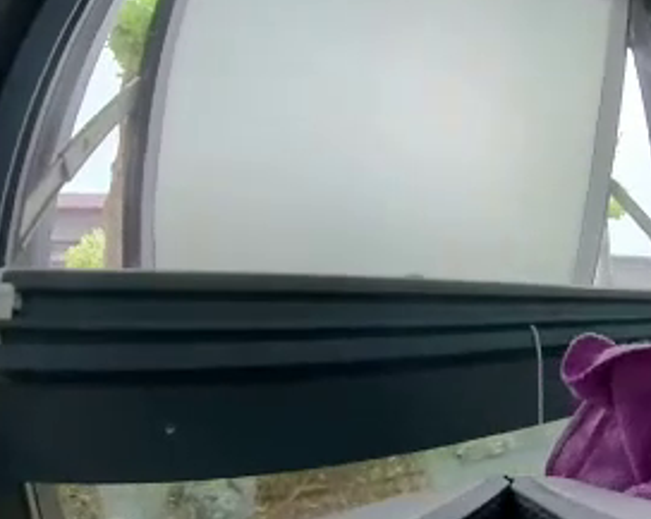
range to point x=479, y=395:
25.7 centimeters.
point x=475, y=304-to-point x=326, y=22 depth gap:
18.7 centimeters.
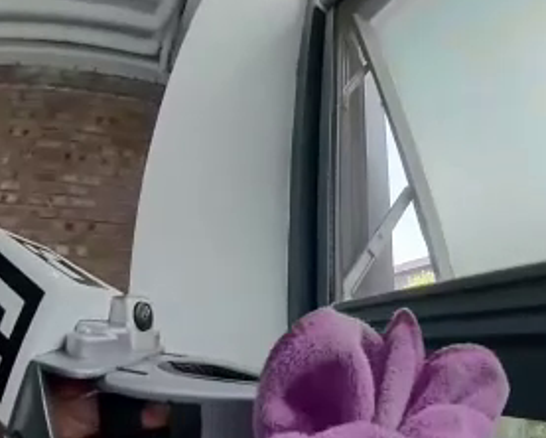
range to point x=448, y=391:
7.4 centimeters.
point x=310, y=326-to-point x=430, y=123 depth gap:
41.5 centimeters.
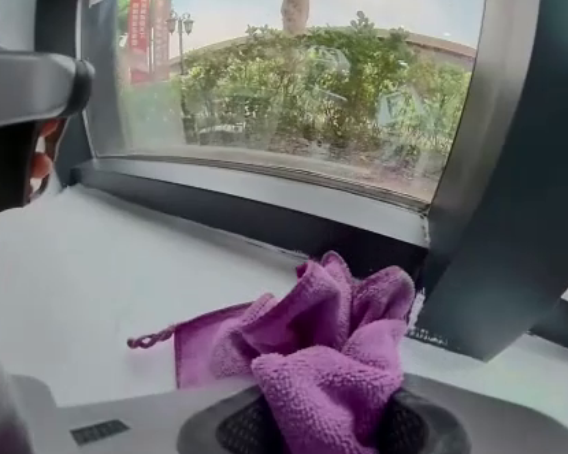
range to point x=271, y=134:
25.7 centimeters.
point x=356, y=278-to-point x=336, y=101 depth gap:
3.2 centimeters.
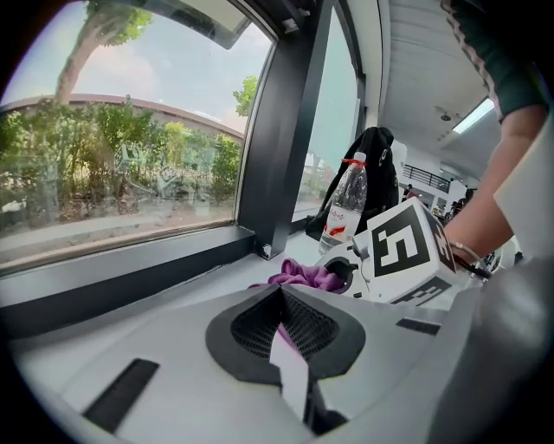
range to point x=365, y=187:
30.4 centimeters.
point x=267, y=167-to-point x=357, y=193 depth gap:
5.2 centimeters.
